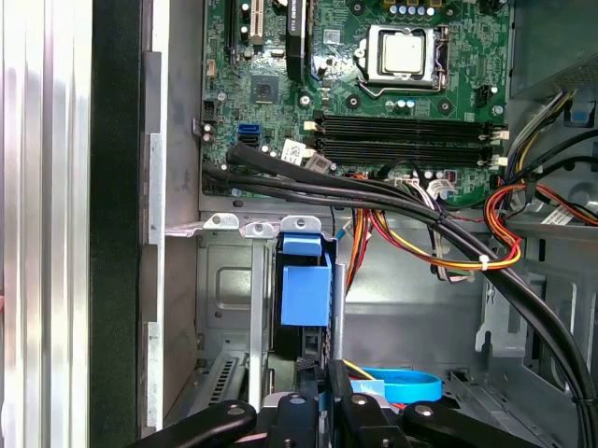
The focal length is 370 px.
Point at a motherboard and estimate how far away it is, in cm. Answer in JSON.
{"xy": [339, 88], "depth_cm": 29.3}
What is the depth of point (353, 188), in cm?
23.4
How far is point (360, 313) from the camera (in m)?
0.319
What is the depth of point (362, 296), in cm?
31.8
